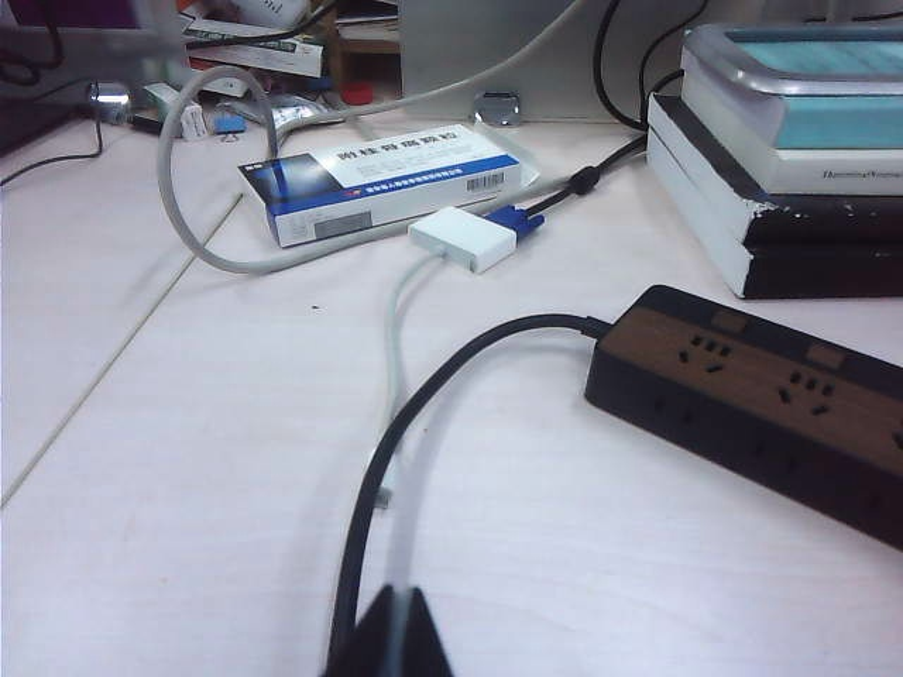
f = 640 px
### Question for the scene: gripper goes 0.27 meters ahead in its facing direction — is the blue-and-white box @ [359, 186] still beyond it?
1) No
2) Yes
2

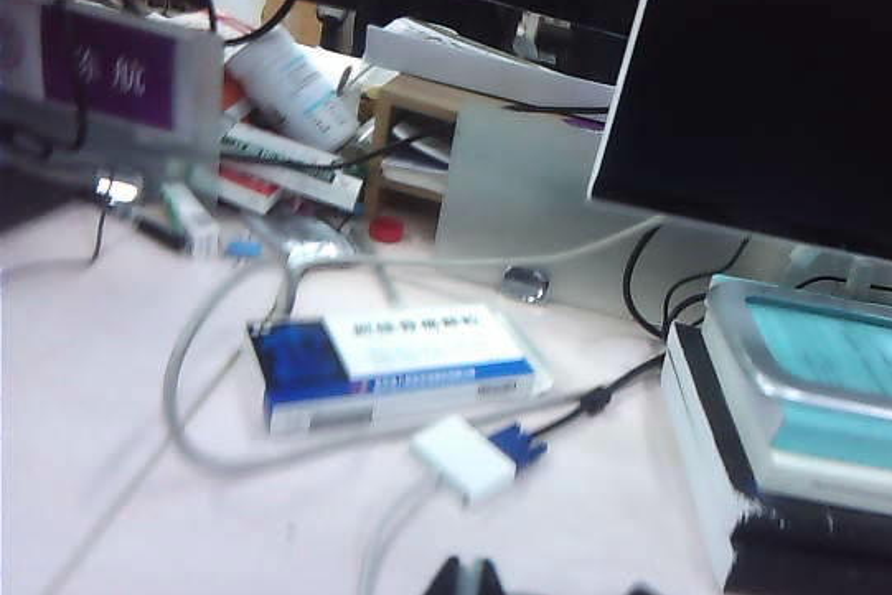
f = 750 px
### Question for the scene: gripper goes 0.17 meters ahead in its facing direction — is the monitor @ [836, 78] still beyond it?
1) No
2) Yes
2

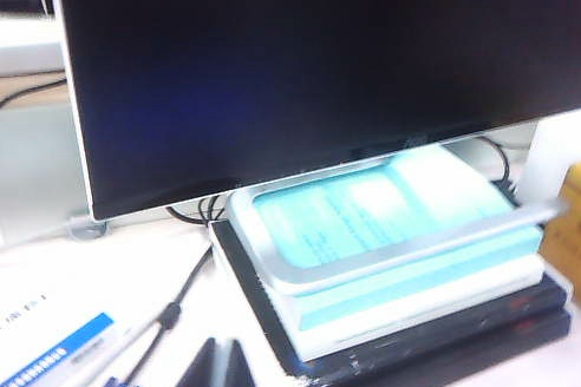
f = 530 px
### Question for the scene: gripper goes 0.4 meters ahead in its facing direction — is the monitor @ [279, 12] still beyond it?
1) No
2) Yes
1

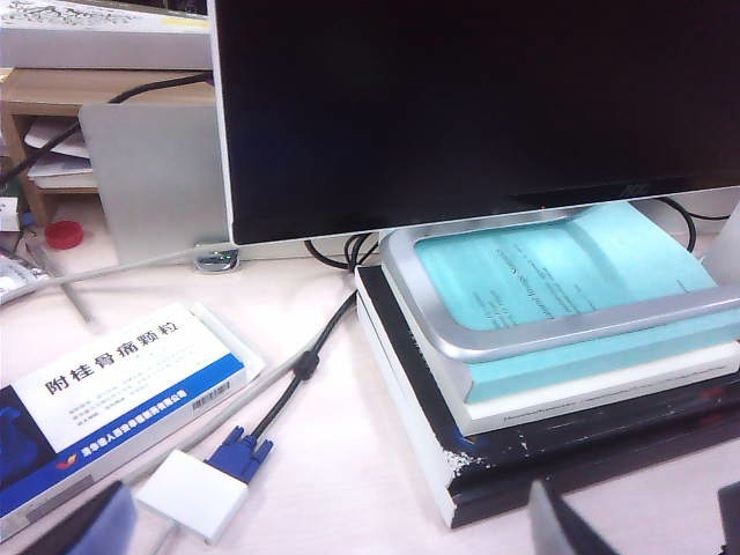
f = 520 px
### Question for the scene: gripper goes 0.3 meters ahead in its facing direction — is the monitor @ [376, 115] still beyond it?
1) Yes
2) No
2

